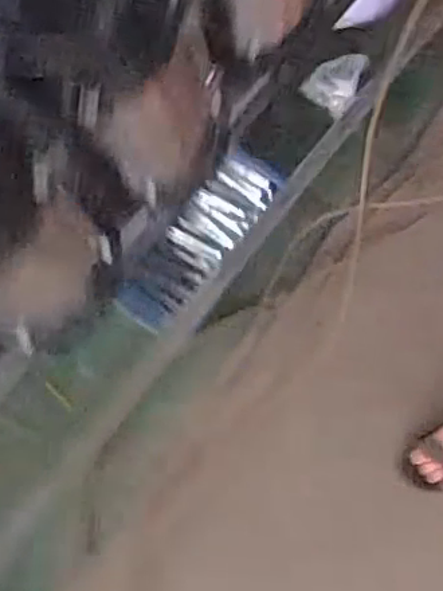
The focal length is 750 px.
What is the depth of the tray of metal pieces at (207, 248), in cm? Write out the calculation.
Endpoints: (267, 164), (127, 315)
Physical size ≈ 37.1 cm
Apparent size = √((267 − 127)² + (315 − 164)²) = 206 px
Depth = focal length × physical size / apparent size = 750 × 37.1 / 206 = 135.1 cm
